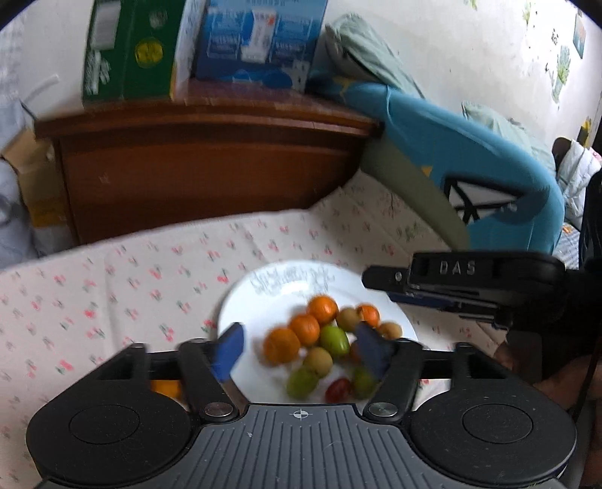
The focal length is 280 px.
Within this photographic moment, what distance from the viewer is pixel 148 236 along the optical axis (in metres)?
0.321

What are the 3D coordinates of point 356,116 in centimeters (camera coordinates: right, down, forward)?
(8.1, -21.4, 37.3)

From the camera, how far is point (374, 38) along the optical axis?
19.98 inches

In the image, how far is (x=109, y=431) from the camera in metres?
0.043

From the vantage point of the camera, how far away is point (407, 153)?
362 mm

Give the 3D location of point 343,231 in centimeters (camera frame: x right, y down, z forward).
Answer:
(6.4, -4.4, 42.5)

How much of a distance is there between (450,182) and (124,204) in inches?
16.95

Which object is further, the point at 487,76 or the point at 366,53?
the point at 487,76

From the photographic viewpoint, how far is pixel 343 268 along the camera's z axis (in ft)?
1.143

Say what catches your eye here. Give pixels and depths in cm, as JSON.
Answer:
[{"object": "green box", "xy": [128, 53], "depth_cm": 19.8}, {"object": "small red fruit", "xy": [338, 389], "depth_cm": 21.6}, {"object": "wooden cabinet", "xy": [211, 169], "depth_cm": 35.4}, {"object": "cherry-print cloth", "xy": [113, 286], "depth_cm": 25.5}, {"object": "white plate", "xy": [241, 309], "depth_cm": 26.9}, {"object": "blue box", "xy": [260, 38], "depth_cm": 42.2}]

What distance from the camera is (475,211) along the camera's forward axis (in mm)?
281

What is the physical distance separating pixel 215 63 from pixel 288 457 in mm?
629

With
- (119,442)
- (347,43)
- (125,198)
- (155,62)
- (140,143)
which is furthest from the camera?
(347,43)

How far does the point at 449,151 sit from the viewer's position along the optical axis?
0.986ft

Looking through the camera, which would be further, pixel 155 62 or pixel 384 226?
pixel 384 226

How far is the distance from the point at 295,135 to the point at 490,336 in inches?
14.72

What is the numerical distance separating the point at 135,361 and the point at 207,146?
0.315m

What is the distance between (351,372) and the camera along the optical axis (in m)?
0.249
